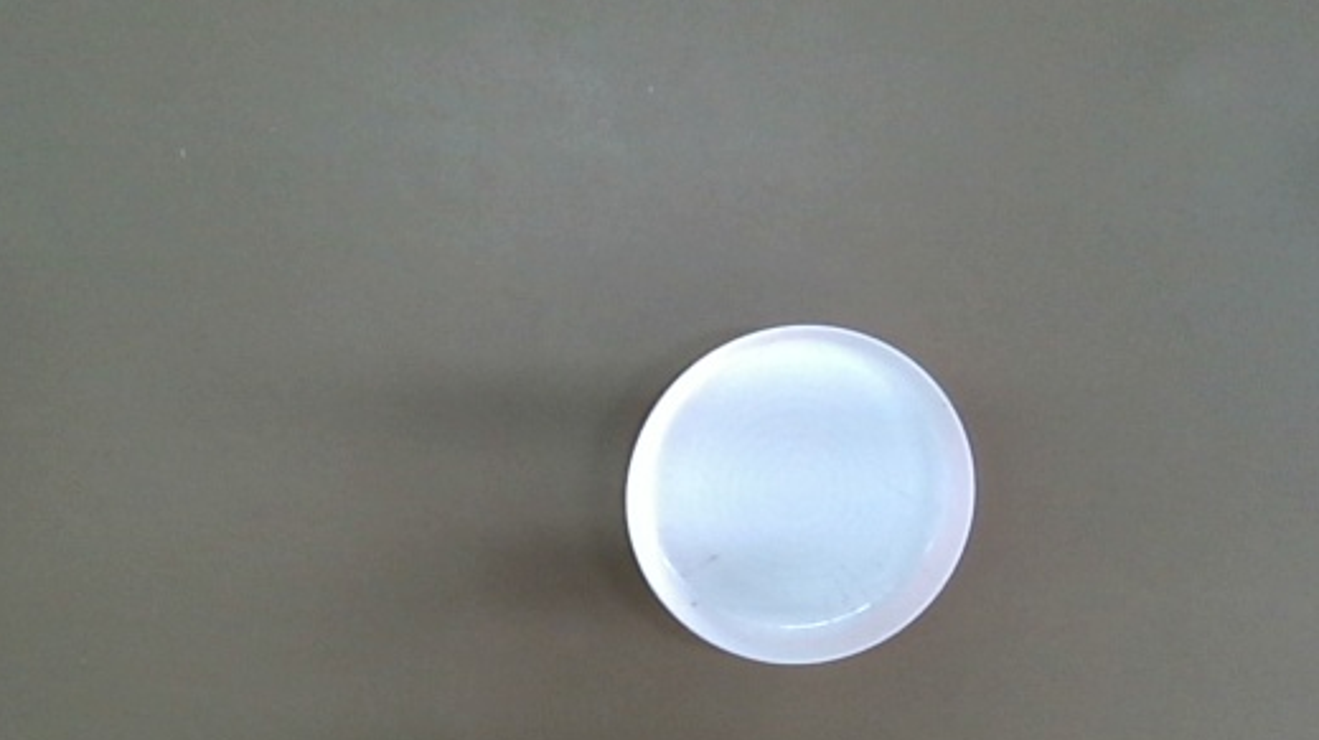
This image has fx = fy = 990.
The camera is 522 millimetres above the work surface.
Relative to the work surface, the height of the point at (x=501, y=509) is 0 millimetres.
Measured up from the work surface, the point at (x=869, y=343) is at 17 millimetres.
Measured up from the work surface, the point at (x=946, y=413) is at 18 millimetres.
